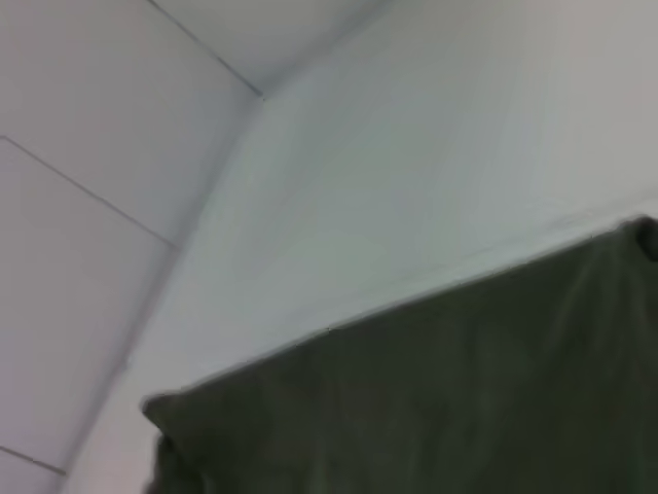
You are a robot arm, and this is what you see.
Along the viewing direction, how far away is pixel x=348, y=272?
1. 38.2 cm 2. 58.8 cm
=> 2.
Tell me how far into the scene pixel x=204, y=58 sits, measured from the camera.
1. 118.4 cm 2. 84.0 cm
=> 1.
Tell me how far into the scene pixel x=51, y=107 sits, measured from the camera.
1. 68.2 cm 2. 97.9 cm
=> 2.
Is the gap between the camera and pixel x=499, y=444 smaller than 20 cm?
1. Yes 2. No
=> 2.
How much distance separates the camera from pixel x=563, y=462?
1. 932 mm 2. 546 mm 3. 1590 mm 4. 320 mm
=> 4.
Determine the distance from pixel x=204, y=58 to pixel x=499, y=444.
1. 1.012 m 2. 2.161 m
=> 1.
